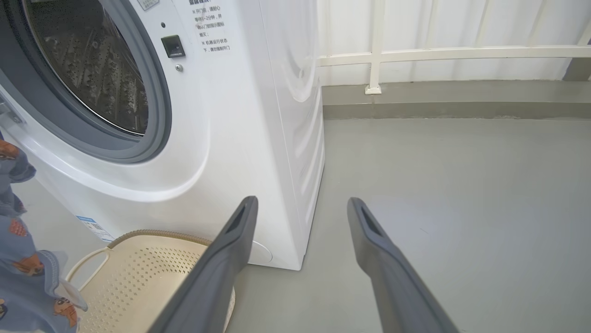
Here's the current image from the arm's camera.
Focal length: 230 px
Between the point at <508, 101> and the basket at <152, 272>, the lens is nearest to the basket at <152, 272>.
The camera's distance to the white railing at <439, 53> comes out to 820 millimeters.
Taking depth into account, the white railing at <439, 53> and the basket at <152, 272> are 1129 millimeters apart.
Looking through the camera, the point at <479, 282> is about 392 millimeters away.
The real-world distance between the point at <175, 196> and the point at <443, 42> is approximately 1031 millimeters.
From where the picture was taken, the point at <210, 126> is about 274 millimeters away.
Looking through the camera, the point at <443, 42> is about 832 millimeters away.
